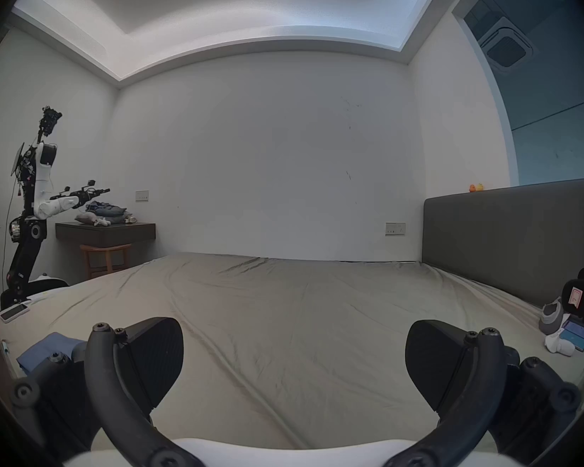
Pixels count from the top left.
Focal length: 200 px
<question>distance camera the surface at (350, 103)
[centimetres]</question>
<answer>135cm</answer>
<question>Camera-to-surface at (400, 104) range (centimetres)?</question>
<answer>133cm</answer>
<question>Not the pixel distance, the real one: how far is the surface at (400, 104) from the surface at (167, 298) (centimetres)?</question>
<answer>207cm</answer>
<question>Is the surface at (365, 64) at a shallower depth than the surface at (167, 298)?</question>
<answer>no</answer>
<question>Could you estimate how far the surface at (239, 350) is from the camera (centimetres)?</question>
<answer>45cm</answer>
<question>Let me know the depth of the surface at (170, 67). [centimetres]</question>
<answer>134cm</answer>
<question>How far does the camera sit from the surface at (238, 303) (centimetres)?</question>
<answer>72cm</answer>
